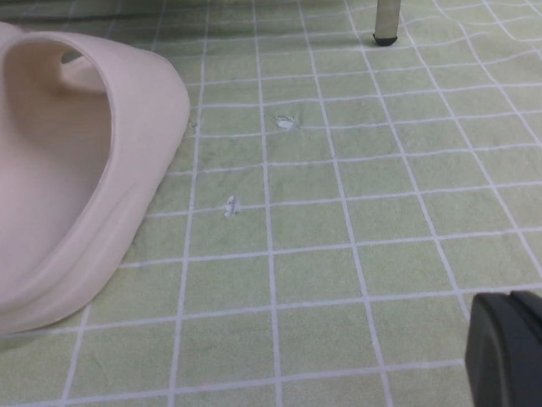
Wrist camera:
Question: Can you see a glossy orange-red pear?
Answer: No.

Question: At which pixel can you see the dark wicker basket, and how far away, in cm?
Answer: The camera can't see the dark wicker basket from here.

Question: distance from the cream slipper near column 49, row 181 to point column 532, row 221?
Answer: Around 29.8 cm, point to point.

